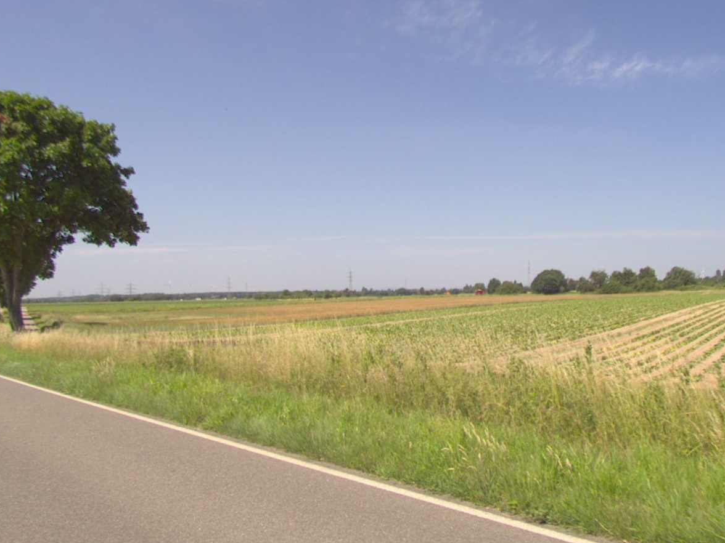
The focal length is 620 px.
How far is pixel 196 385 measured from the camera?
32.2 feet

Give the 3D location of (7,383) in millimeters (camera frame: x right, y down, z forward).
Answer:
(-7230, 2241, 12882)

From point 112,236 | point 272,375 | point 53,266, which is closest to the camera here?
point 272,375

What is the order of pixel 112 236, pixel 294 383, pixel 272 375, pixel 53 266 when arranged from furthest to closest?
pixel 53 266
pixel 112 236
pixel 272 375
pixel 294 383

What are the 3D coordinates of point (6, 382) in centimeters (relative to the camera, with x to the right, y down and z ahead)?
(-738, 225, 1313)

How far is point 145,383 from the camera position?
9935mm

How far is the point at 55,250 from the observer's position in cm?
2875

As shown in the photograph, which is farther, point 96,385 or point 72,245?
point 72,245

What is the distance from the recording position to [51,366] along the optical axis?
14453 millimetres

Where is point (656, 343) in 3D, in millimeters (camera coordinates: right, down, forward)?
(14422, 3456, 29251)

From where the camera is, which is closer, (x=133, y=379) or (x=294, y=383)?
(x=294, y=383)

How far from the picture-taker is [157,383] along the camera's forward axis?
33.2ft

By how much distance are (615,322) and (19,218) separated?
38187mm

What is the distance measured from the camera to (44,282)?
1236 inches

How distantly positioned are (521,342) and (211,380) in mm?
25235

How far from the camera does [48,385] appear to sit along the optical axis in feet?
39.5

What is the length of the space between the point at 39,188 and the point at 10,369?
15.1 m

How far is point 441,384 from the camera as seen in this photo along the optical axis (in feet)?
25.6

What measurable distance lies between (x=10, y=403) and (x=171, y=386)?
2.41 metres

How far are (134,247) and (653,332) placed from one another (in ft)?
97.5

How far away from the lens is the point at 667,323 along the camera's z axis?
4304cm

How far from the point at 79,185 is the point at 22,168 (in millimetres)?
4975

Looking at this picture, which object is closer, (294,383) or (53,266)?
(294,383)
